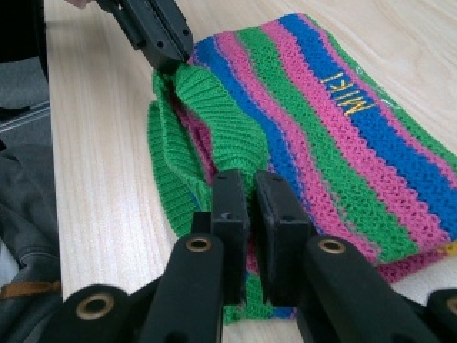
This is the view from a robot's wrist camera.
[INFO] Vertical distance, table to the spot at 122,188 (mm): 0
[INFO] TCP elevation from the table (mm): 52
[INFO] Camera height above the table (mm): 150
